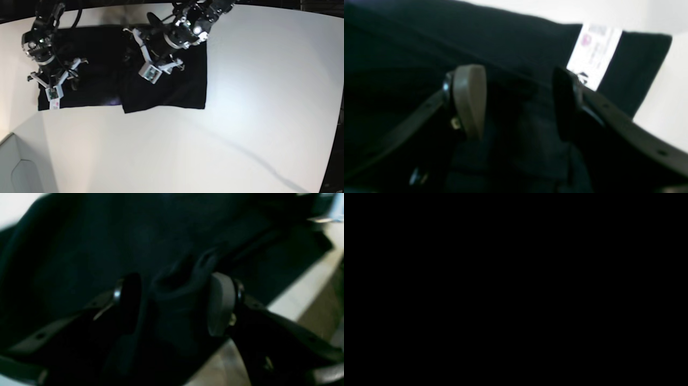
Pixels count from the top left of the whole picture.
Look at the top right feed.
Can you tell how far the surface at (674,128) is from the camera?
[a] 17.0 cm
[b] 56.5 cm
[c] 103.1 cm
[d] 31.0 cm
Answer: [a]
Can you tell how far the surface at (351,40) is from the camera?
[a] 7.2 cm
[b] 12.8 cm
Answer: [b]
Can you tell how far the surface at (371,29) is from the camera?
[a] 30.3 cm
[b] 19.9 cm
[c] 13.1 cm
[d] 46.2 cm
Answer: [c]
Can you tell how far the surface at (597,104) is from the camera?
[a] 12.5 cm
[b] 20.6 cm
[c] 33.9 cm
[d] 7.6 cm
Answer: [d]
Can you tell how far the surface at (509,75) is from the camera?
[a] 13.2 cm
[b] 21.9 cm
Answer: [a]
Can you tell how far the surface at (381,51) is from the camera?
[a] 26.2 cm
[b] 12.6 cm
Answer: [b]
